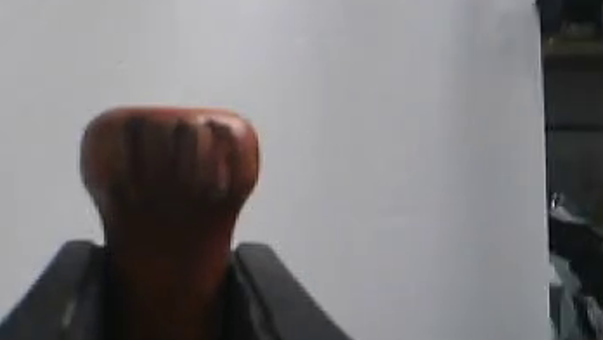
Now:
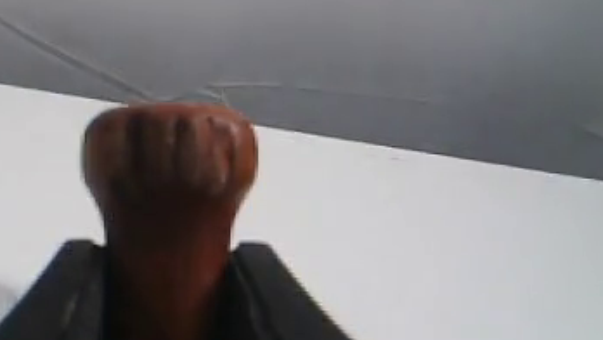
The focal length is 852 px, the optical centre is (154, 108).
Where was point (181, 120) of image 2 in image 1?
moved
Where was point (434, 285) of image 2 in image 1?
out of view
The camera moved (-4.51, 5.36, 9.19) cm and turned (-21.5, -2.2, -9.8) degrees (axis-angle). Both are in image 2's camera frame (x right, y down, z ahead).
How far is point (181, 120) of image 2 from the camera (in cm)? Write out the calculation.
In image 1: it moved, so can't triangulate
Depth: about 10.5 cm
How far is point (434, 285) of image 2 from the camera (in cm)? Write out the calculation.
In image 1: out of view, so can't triangulate
Depth: about 43.3 cm
